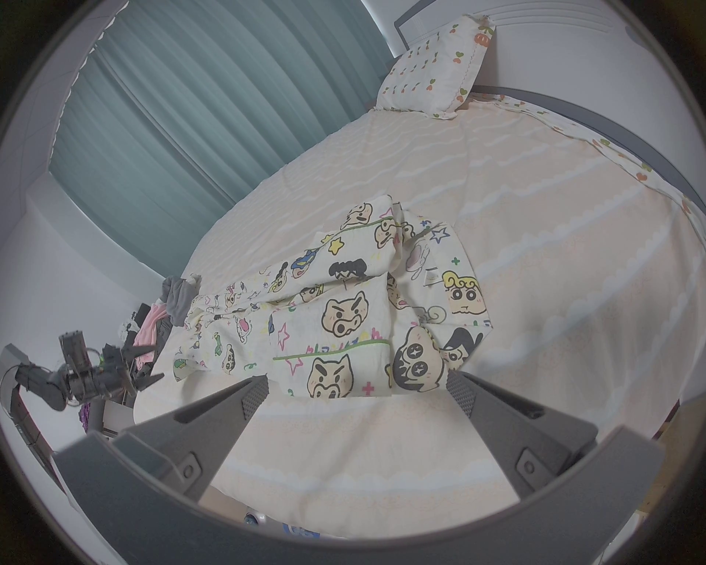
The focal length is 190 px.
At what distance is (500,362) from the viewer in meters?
0.117

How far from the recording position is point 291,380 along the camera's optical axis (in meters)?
0.165

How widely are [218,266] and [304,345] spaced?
2.046 ft

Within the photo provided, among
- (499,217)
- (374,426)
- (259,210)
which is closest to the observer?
(374,426)

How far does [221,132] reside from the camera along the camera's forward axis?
100.6cm

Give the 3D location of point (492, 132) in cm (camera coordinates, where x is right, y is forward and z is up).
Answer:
(28.0, 26.4, 30.1)

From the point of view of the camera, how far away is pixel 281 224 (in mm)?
454

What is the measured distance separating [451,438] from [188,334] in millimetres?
528

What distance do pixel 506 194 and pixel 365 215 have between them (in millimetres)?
180

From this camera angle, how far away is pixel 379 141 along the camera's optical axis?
478 millimetres

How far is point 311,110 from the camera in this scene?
1.048 m

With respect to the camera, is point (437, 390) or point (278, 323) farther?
point (278, 323)

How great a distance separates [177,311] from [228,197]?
1.333 m

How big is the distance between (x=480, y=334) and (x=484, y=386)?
78mm

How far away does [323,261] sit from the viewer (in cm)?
23.4

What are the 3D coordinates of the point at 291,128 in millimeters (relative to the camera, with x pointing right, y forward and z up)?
(-448, 1122, 1124)

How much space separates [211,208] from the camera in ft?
4.678

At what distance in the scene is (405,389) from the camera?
12.0 cm

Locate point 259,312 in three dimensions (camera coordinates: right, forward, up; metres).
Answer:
(-0.135, 0.260, -0.043)

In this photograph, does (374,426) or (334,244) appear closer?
(374,426)

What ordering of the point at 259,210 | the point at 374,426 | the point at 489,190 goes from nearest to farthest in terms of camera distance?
the point at 374,426
the point at 489,190
the point at 259,210

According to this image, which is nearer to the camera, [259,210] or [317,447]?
[317,447]

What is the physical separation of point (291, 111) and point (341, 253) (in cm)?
148.4
